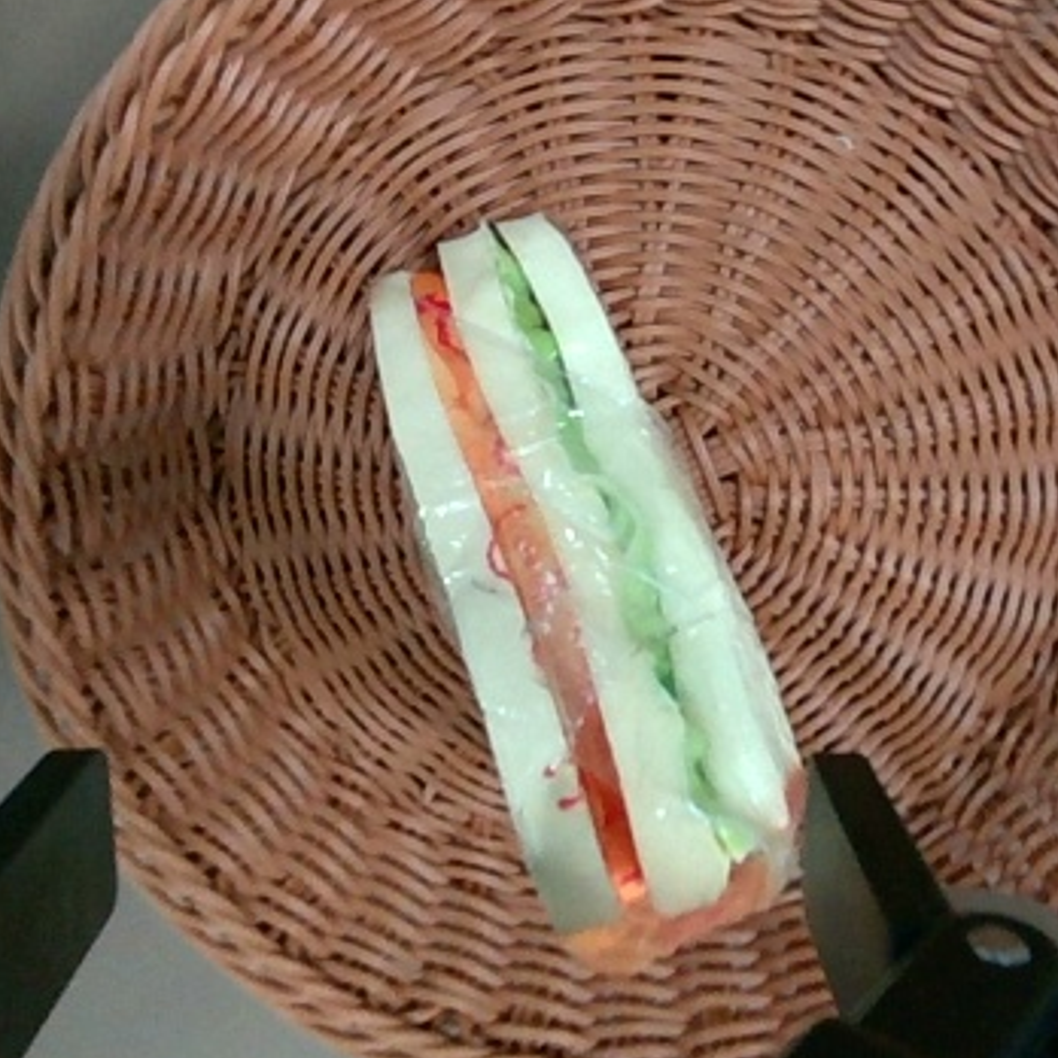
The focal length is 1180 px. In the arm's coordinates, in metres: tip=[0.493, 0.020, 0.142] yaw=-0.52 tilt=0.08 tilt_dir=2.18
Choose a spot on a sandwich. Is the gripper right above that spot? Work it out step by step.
Sandwich: pixel (579, 594)
Where the gripper would land: (505, 652)
Error right in the image ≈ 0.013 m
Error up in the image ≈ 0.010 m
Image right, in the arm's axes = (cos(yaw), sin(yaw)) = (cos(-0.52), sin(-0.52)) = (0.868, -0.497)
Image up, in the arm's axes = (-sin(yaw), cos(yaw)) = (0.497, 0.868)
Move = error right * image right + error up * image up = 0.013 * (0.868, -0.497) + 0.010 * (0.497, 0.868) = (0.016, 0.002) m
New position = tip + move = (0.493, 0.020) + (0.016, 0.002) = (0.509, 0.022) m
Length of the move = sqrt(0.016^2 + 0.002^2) = 0.016 m
Lined up (within 0.02 m)? 0.016 < 0.02, so yes
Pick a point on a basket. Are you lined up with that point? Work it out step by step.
Basket: pixel (1035, 165)
Where the gripper would land: (505, 652)
Error right in the image ≈ 0.113 m
Error up in the image ≈ 0.088 m
Image right, in the arm's axes = (cos(yaw), sin(yaw)) = (cos(-0.52), sin(-0.52)) = (0.868, -0.497)
Image up, in the arm's axes = (-sin(yaw), cos(yaw)) = (0.497, 0.868)
Move = error right * image right + error up * image up = 0.113 * (0.868, -0.497) + 0.088 * (0.497, 0.868) = (0.142, 0.020) m
New position = tip + move = (0.493, 0.020) + (0.142, 0.020) = (0.635, 0.040) m
Length of the move = sqrt(0.142^2 + 0.020^2) = 0.143 m
Lined up (within 0.02 m)? 0.143 >= 0.02, so no
